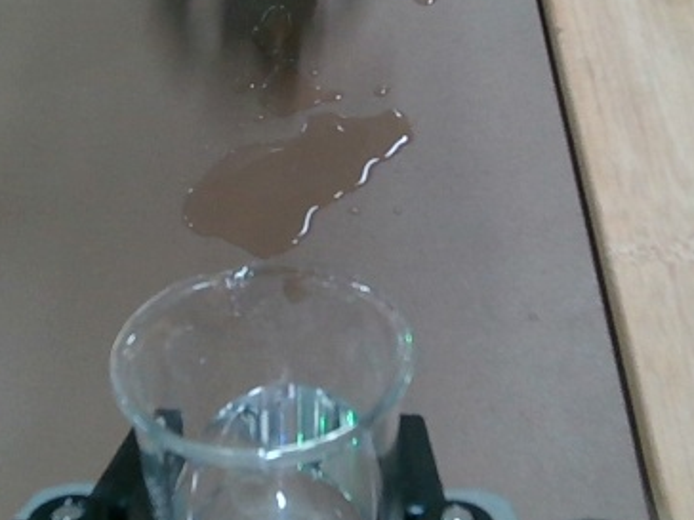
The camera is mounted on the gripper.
Please identify which of point (60, 23) and point (33, 313) is nearest the camera. Use a full sentence.
Answer:
In the depth comparison of point (60, 23) and point (33, 313), the closer one is point (33, 313).
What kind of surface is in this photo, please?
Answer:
A flat, brownish-grey surface
Could you estimate how far point (651, 212) is from the camera? A rough figure will do. Use a full sentence.
Answer:
Along the camera's viewing axis, point (651, 212) is 27 cm out.
For this image, determine the depth of point (450, 437). A rough figure will do. Use a full sentence.
Answer:
In camera coordinates, point (450, 437) has a depth of 27 cm.
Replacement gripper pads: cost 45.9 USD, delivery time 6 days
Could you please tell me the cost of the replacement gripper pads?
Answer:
45.9 USD
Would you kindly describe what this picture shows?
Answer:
A clear glass is held between black gripper jaws above a brownish-grey surface with spilled liquid on it, and a strip of light wood runs along the right side.
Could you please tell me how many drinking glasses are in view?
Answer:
One glass
Say the depth of the puddle near (292, 174). A rough figure will do. Use a full sentence.
Answer:
The z-distance from the camera to the puddle near (292, 174) is 33 cm.
